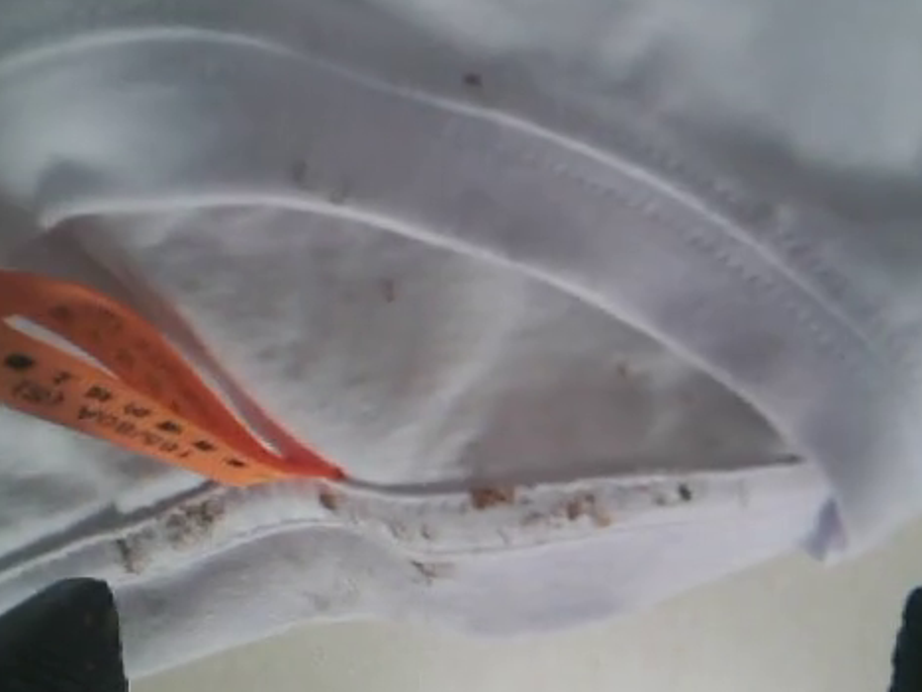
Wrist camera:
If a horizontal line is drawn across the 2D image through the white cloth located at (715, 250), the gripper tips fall below it.
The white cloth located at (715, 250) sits 56mm from the gripper's fingertips.
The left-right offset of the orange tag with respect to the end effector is 43mm to the left.
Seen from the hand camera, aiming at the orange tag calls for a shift up.
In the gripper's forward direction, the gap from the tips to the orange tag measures 9mm.
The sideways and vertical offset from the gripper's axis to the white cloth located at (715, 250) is 27mm to the right and 44mm up.
